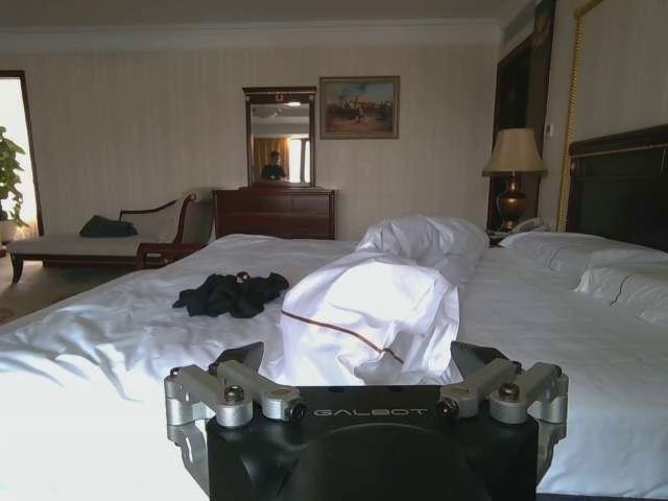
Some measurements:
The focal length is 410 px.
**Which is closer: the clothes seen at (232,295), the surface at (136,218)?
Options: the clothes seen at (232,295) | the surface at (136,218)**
the clothes seen at (232,295)

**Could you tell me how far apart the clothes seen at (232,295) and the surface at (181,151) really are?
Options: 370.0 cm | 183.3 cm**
370.0 cm

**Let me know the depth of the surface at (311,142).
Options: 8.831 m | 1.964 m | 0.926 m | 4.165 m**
4.165 m

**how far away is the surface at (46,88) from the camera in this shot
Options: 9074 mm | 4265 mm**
4265 mm

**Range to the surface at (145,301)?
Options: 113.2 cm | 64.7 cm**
113.2 cm

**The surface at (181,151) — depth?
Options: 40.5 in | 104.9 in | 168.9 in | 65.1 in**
168.9 in

